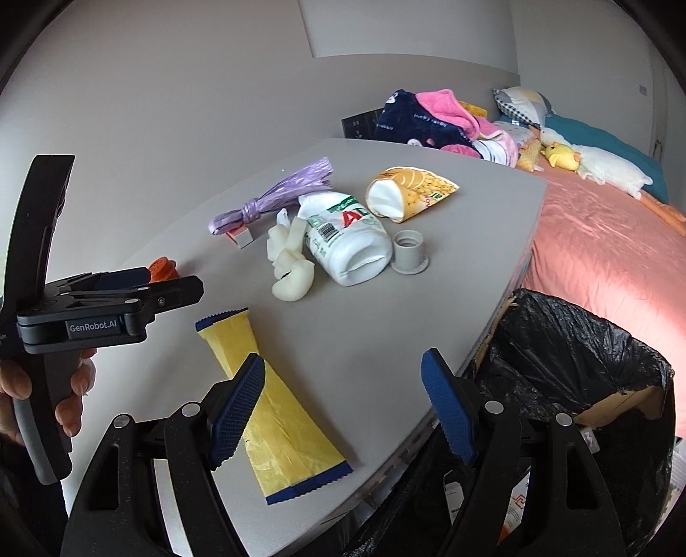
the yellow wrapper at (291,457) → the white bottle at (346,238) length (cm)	14.6
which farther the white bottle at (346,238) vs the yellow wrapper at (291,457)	white bottle
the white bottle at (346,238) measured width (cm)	6.0
